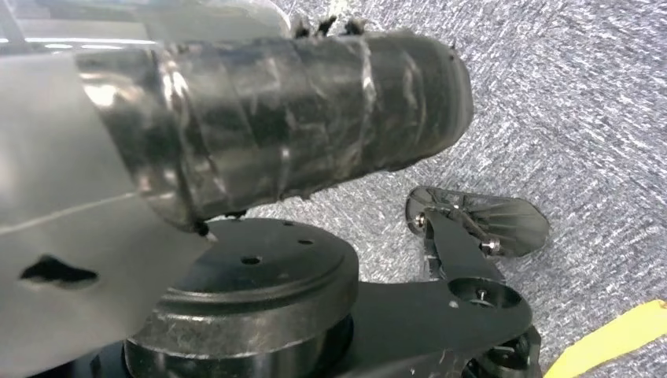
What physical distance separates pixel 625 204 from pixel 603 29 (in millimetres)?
65

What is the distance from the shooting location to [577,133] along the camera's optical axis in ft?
0.42

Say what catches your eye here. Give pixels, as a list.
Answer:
- silver cover (63, 198)
- black tape-wrapped cylinder (315, 118)

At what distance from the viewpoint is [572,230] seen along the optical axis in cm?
13.8

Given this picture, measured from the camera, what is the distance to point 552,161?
0.14 metres

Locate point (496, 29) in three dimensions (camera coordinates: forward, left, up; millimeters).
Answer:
(135, -65, 63)

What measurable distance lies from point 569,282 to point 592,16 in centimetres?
10.4

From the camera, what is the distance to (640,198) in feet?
0.41

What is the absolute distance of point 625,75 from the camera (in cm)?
11.9

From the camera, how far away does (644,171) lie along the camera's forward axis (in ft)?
0.40

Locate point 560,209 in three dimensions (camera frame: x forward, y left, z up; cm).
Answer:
(13.8, -9.3, -1.0)

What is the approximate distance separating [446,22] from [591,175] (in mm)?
85

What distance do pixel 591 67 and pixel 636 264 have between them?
78mm

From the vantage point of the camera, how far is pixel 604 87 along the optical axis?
0.402ft

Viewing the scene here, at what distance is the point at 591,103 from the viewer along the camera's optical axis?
125mm
